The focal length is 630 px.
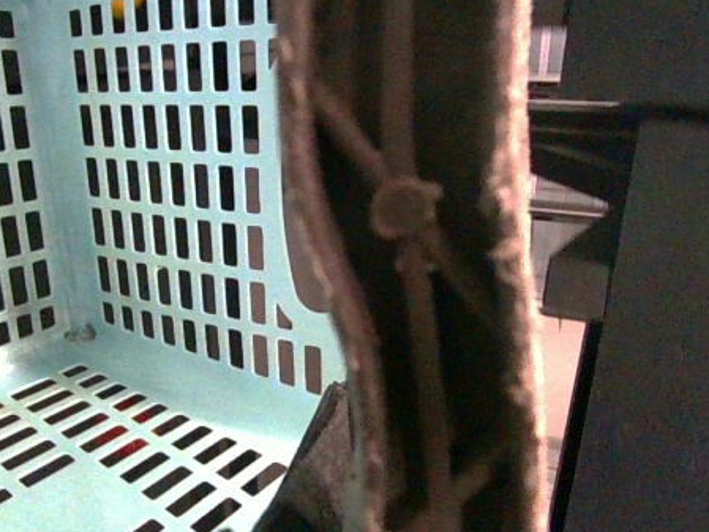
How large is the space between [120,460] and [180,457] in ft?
0.087

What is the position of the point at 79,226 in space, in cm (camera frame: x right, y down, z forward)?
(-14.7, -2.1, 32.7)

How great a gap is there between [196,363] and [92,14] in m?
0.175

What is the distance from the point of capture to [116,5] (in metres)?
0.278

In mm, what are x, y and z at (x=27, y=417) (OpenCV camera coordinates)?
(-157, 73, 291)

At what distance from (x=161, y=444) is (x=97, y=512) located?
0.044 meters

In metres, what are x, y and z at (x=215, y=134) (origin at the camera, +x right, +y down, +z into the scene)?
(-0.061, -0.058, 0.274)

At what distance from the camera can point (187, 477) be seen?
26.2cm

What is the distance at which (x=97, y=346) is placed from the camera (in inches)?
13.41

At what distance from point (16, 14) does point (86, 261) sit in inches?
4.99

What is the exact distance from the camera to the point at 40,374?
320mm

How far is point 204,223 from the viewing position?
11.41 inches

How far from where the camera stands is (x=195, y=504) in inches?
9.76

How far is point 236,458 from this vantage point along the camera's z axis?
0.899 ft

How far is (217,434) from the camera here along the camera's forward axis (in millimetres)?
288

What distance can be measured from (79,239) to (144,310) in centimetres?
5.4

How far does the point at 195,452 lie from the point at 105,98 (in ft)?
0.567

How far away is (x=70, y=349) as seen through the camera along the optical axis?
1.108 feet
